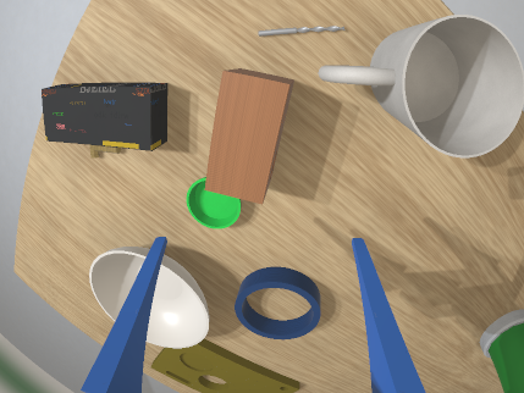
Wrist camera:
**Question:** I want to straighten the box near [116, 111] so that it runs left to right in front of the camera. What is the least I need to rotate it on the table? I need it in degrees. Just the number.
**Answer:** 5

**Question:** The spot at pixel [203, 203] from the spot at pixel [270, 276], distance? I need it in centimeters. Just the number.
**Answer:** 9.7

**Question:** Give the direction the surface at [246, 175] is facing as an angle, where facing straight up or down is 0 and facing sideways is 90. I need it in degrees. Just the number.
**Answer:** 0

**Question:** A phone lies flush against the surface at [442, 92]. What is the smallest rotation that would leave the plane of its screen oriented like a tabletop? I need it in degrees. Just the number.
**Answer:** 0

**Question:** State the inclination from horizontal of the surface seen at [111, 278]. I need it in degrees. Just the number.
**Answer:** 50

